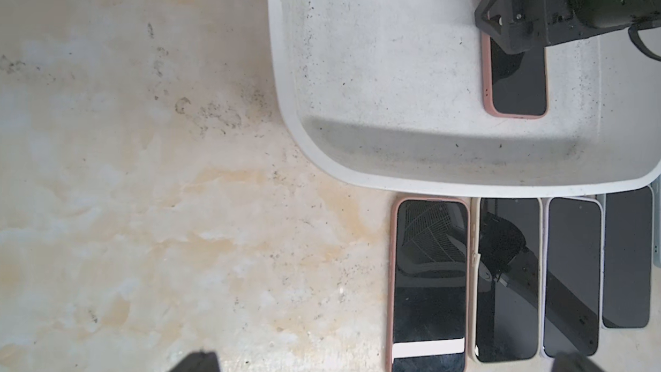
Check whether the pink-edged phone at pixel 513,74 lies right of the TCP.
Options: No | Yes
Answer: Yes
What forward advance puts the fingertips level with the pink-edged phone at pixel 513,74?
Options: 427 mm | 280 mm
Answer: 280 mm
